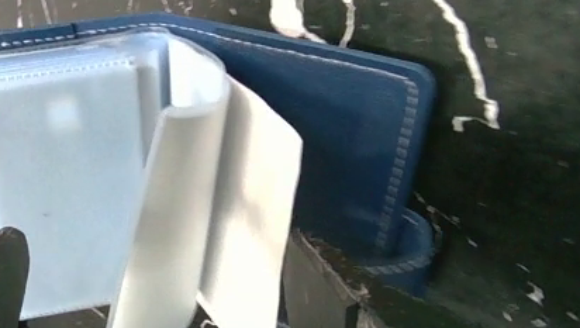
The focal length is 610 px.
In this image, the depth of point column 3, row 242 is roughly 12.2 cm.
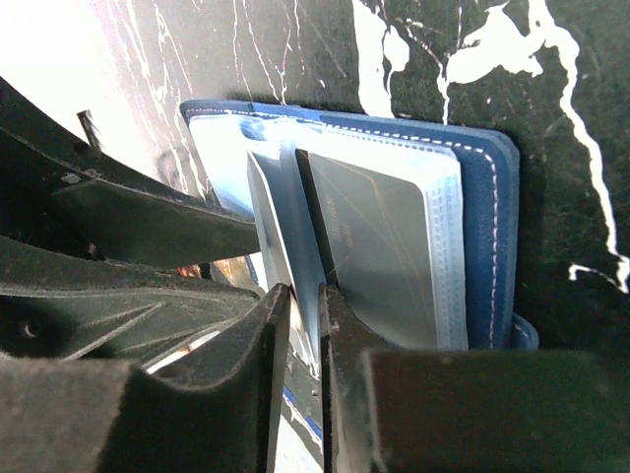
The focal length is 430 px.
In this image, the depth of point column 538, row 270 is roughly 8.5 cm.
